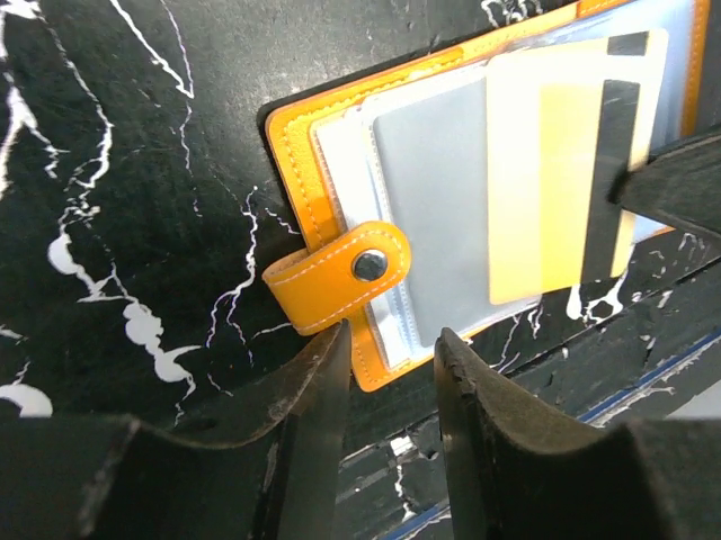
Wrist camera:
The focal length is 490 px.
Operator: What's farther from the viewpoint: the point at (500, 404) or the snap strap located at (336, 276)?
Robot: I think the snap strap located at (336, 276).
Operator: Is the point at (649, 405) less than 20 centimetres away from where the picture was taken?
Robot: No.
Operator: If I drew a straight line from the snap strap located at (336, 276) to the point at (344, 27), how long would it be (cm)? Roughly is fine.
Robot: Around 6 centimetres, point to point.
Operator: how far between the point at (500, 404) and the point at (62, 240)
Measure in cm. Roughly is fine.
Robot: 10 centimetres
Operator: Depth check: which is nearer the camera, the point at (650, 269) or the point at (104, 145)?
Robot: It's the point at (104, 145).
Operator: Quick check: how far is the point at (649, 405) from the point at (650, 269) (cm)? Roughly is fine.
Robot: Approximately 12 centimetres.
